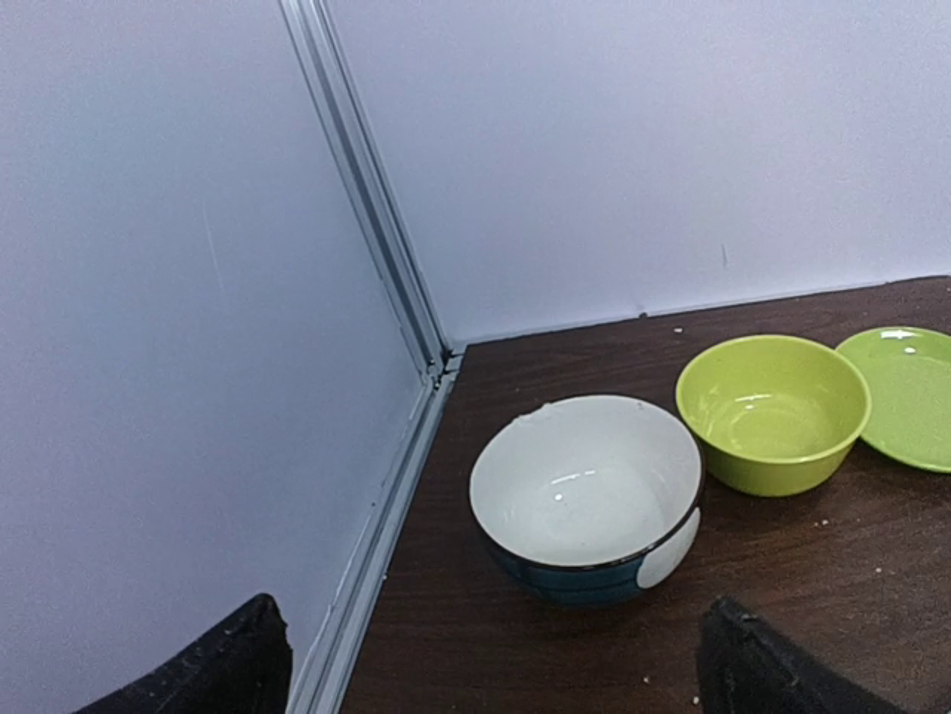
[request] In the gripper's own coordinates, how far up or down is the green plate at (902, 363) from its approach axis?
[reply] Down: 1.0 inches.
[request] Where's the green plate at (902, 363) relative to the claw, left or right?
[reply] Right.
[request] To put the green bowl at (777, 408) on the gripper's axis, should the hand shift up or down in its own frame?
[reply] Down.
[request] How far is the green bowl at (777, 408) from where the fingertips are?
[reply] 10.4 inches.
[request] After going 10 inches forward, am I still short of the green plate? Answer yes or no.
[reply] No.
